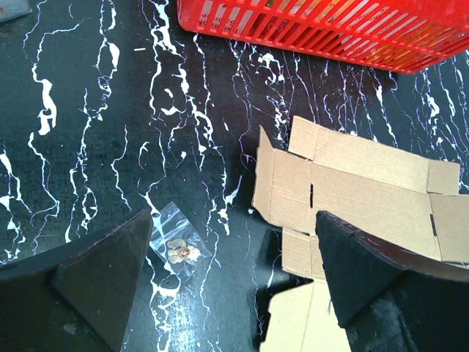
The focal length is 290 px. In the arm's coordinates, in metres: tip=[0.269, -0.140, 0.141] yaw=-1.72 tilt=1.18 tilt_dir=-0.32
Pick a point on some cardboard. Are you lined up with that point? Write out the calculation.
Cardboard: at (359, 179)
Where the gripper would land, going straight down: (179, 234)
Error right in the image ≈ 0.226 m
Error up in the image ≈ 0.078 m
Image right, in the arm's axes = (cos(yaw), sin(yaw)) = (cos(-1.72), sin(-1.72)) = (-0.149, -0.989)
Image up, in the arm's axes = (-sin(yaw), cos(yaw)) = (0.989, -0.149)
Move = error right × image right + error up × image up = 0.226 × (-0.149, -0.989) + 0.078 × (0.989, -0.149) = (0.043, -0.235) m
New position = tip + move = (0.269, -0.140) + (0.043, -0.235) = (0.312, -0.375) m
Distance to move = √(0.043² + (-0.235)²) = 0.239 m
Lined up (within 0.02 m)? 0.239 ≥ 0.02, so no
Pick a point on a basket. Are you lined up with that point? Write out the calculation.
Basket: at (399, 36)
Where the gripper would land, going straight down: (179, 234)
Error right in the image ≈ 0.237 m
Error up in the image ≈ 0.241 m
Image right, in the arm's axes = (cos(yaw), sin(yaw)) = (cos(-1.72), sin(-1.72)) = (-0.149, -0.989)
Image up, in the arm's axes = (-sin(yaw), cos(yaw)) = (0.989, -0.149)
Move = error right × image right + error up × image up = 0.237 × (-0.149, -0.989) + 0.241 × (0.989, -0.149) = (0.203, -0.270) m
New position = tip + move = (0.269, -0.140) + (0.203, -0.270) = (0.472, -0.410) m
Distance to move = √(0.203² + (-0.270)²) = 0.338 m
Lined up (within 0.02 m)? 0.338 ≥ 0.02, so no
